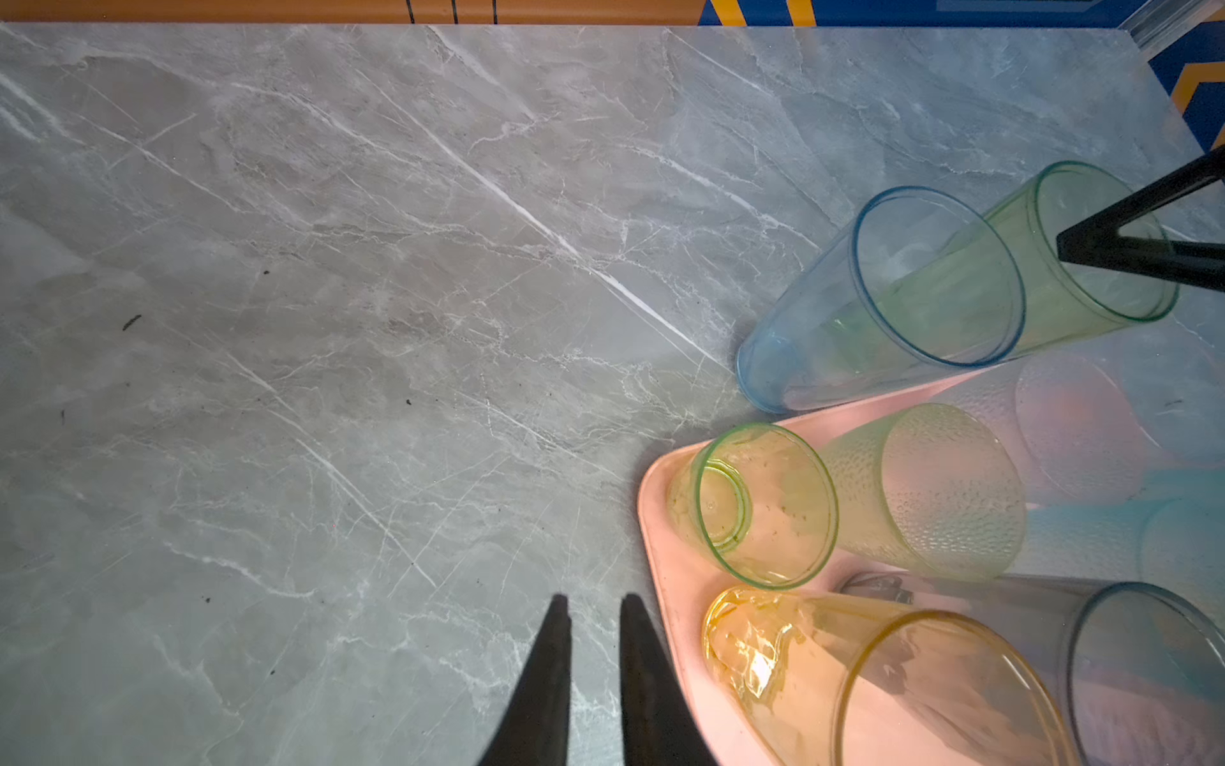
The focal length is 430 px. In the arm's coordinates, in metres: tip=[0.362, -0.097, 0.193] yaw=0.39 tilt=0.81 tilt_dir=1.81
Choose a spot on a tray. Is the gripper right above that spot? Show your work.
Tray: pixel (691, 581)
Going straight down, the gripper lands at: (554, 563)
Error right in the image ≈ 0.084 m
Error up in the image ≈ -0.011 m
Image right, in the arm's axes = (cos(yaw), sin(yaw)) = (cos(0.39), sin(0.39)) = (0.925, 0.380)
Image up, in the arm's axes = (-sin(yaw), cos(yaw)) = (-0.380, 0.925)
Move = error right · image right + error up · image up = 0.084 · (0.925, 0.380) + (-0.011) · (-0.380, 0.925) = (0.082, 0.022) m
Target = tip + move = (0.362, -0.097) + (0.082, 0.022) = (0.444, -0.075) m
Length of the move = √(0.082² + 0.022²) = 0.085 m
Lined up (within 0.02 m)? 0.085 ≥ 0.02, so no
